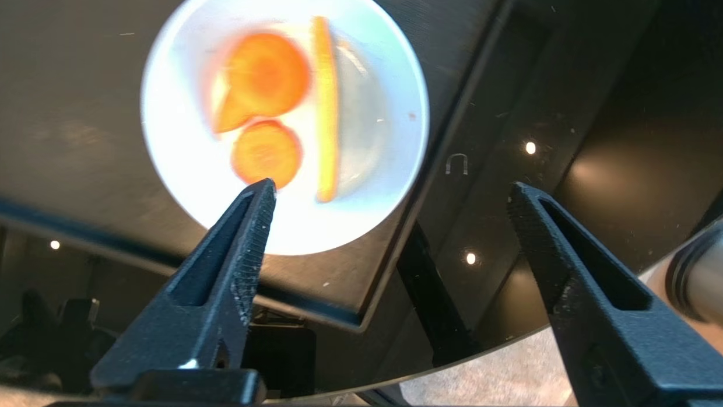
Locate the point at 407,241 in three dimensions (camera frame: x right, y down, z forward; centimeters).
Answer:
(3.0, 2.4, 24.1)

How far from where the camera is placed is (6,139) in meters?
0.21

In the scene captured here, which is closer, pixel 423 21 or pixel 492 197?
pixel 423 21

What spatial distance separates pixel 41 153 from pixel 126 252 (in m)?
0.07

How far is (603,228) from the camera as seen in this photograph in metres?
0.25

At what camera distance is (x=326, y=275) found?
9.55 inches

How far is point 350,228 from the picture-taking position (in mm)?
217

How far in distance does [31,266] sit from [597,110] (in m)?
0.36

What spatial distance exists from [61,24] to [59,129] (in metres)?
0.06

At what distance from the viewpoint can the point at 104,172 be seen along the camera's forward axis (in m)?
0.22

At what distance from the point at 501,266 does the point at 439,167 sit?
82mm

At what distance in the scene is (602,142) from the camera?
0.23 m

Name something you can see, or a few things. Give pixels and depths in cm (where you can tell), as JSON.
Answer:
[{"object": "dish", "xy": [282, 124], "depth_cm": 21.4}, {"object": "black ring", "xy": [678, 281]}, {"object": "tray", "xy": [78, 111], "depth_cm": 20.7}]

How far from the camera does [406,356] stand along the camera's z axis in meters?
0.27

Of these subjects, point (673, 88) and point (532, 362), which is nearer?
point (673, 88)

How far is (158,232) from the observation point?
22.9 centimetres

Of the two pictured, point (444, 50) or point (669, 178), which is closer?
point (444, 50)

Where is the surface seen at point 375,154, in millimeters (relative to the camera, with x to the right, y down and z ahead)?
(8, -29, 221)
